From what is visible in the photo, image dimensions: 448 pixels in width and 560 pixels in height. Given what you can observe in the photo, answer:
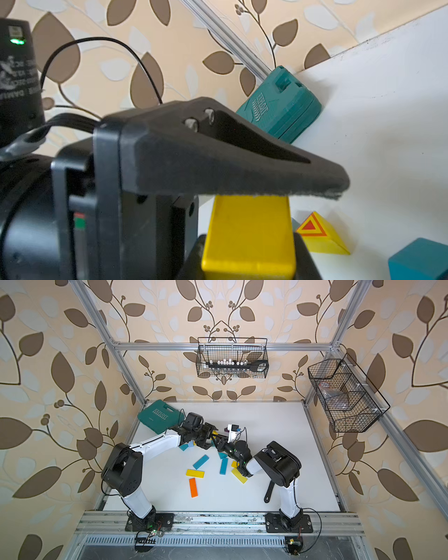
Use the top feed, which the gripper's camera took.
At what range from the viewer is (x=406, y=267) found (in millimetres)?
145

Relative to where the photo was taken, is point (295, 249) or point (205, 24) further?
point (205, 24)

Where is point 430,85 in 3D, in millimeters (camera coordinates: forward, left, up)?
(235, -228, 56)

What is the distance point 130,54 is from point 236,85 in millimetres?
310

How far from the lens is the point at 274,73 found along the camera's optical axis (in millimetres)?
558

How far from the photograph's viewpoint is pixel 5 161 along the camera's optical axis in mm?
129

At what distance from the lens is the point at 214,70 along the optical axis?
2.350ft

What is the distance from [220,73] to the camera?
2.374 ft

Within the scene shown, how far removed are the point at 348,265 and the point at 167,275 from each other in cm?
17.1

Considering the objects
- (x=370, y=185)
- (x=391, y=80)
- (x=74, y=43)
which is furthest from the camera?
(x=74, y=43)

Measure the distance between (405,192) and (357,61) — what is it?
26.4 cm

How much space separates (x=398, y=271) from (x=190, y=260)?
14.4 centimetres

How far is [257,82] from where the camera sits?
29.98 inches

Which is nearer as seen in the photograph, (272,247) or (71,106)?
(272,247)

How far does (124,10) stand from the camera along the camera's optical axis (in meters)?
0.630

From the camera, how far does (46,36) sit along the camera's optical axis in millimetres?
580

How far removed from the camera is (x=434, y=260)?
0.465ft

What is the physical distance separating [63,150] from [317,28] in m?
0.529

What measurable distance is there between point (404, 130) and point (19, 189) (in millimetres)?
305

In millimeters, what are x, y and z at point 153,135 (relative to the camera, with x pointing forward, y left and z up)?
(74, 21, 2)

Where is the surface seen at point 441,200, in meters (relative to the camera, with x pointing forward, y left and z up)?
(0.173, -0.169, -0.044)

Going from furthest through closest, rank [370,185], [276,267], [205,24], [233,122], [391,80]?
[205,24] > [391,80] > [370,185] > [233,122] > [276,267]

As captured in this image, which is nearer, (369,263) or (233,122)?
(233,122)
